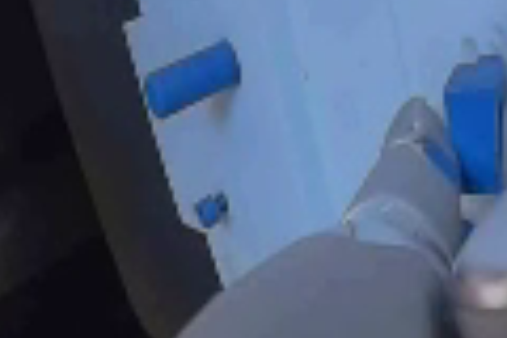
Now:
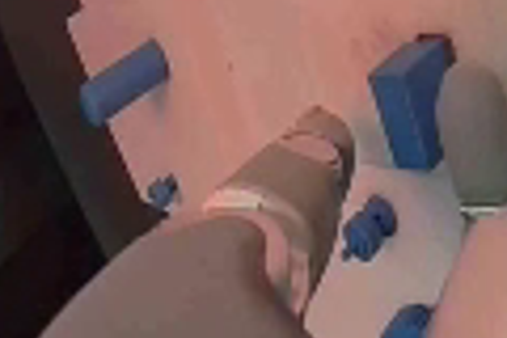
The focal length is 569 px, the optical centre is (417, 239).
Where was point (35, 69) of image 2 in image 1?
[76, 86]
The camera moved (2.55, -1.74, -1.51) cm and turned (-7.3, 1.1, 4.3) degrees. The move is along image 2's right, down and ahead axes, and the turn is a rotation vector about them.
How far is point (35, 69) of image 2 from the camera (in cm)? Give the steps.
Match in image 1: (76, 86)
Lens distortion: too large to triangulate
Depth ≈ 44.6 cm
